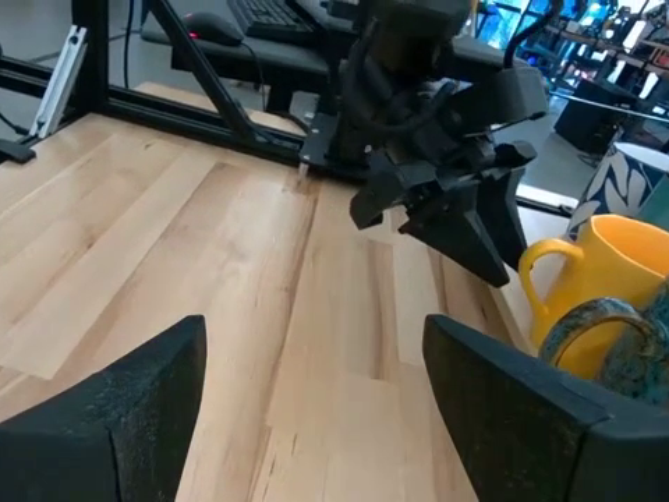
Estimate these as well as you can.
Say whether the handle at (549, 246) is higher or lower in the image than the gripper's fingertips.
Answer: Higher
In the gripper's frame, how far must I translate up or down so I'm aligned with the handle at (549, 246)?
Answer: 1.9 inches down
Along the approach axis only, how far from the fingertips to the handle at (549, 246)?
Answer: 7.8 inches
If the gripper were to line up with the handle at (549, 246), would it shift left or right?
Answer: Right
